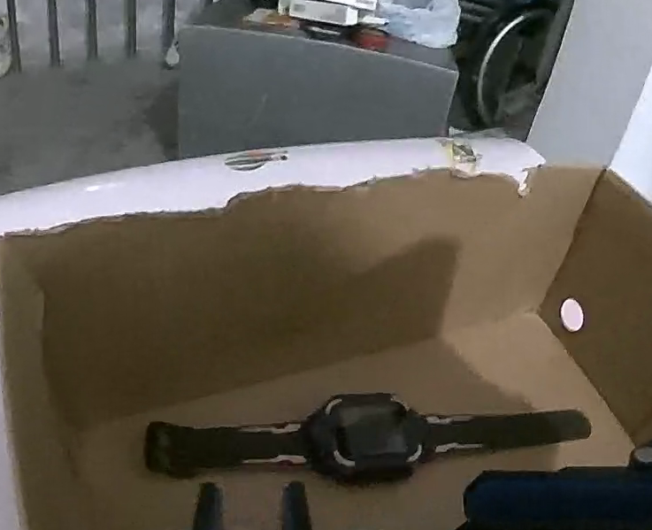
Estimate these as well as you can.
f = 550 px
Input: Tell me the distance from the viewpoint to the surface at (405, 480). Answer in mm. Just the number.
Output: 232
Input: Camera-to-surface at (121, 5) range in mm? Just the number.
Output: 1788
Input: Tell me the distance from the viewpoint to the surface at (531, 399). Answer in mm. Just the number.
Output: 288
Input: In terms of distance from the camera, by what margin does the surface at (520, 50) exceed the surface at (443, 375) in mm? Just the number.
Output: 1336
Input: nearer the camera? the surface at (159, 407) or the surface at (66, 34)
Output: surface at (159, 407)
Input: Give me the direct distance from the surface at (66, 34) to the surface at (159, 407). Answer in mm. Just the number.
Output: 1981
